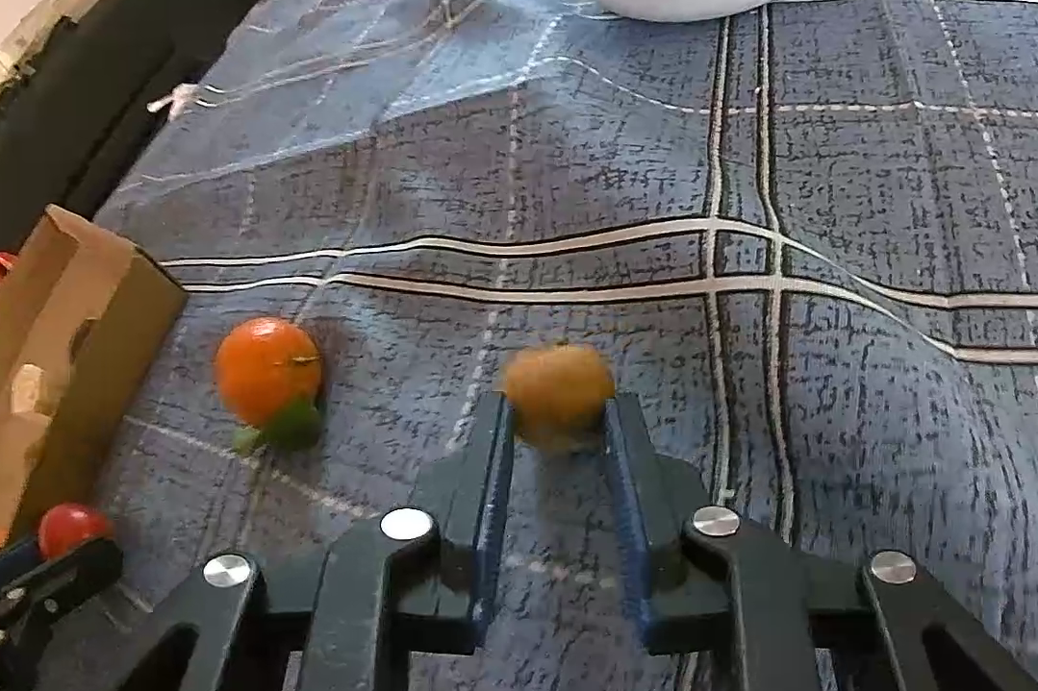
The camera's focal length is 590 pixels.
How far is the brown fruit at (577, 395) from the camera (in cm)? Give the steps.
True size ≈ 2.1 cm
Edge pixels: (511, 405), (614, 391)
Apparent size = √((614 - 511)² + (405 - 391)²) = 104 px
Depth = focal length × true size / apparent size = 590 × 2.1 / 104 = 11.9 cm
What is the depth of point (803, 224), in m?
0.15
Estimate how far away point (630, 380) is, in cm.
14.1
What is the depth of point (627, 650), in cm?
10.4
